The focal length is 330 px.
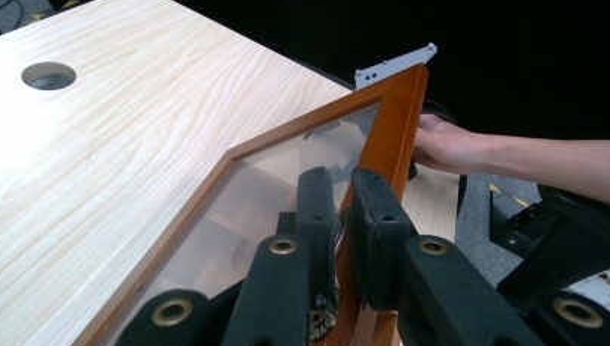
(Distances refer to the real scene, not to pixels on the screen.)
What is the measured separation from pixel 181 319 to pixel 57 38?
0.497 meters

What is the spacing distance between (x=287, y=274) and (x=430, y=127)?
0.352 meters

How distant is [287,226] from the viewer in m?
0.089

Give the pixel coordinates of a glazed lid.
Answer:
(320, 145)

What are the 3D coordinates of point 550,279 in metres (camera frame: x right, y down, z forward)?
(0.364, 0.157, 0.474)

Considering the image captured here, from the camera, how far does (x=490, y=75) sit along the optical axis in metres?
0.580

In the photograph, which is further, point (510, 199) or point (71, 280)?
point (510, 199)

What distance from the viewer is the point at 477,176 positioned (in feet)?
5.441

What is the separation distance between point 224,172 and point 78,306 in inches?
6.14

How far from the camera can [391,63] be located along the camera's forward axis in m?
0.338

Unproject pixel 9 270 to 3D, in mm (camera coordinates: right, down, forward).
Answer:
(-228, 75, 252)

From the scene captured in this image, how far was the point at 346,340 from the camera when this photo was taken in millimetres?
85

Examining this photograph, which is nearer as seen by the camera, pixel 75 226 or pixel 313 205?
pixel 313 205

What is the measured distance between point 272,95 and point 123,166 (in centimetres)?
21.9

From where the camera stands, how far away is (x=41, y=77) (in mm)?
386

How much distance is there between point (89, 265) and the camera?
0.886 ft

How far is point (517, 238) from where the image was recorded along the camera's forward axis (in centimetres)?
143.4

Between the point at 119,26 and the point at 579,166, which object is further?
the point at 119,26
